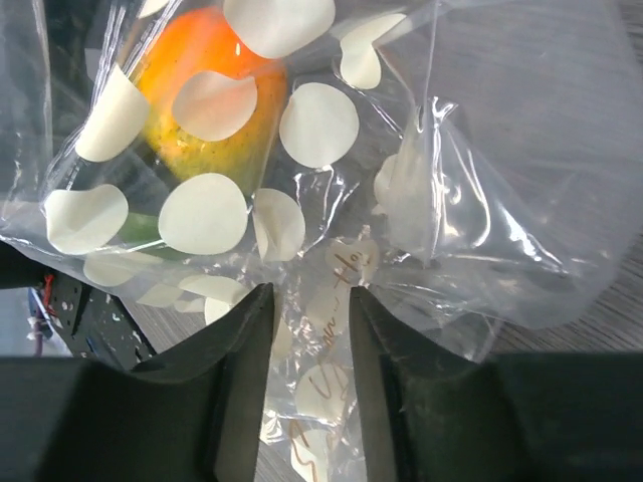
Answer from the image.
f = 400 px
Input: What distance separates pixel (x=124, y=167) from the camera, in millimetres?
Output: Roughly 138 mm from the viewpoint.
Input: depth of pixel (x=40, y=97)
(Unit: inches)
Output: Its depth is about 5.7 in.
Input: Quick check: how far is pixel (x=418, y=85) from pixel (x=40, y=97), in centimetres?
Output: The distance is about 14.7 cm.
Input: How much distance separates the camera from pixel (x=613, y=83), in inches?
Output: I'd say 4.9 in.
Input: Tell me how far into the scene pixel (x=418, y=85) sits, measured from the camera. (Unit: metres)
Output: 0.165 m, roughly.
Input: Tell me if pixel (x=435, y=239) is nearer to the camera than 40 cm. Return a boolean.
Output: True
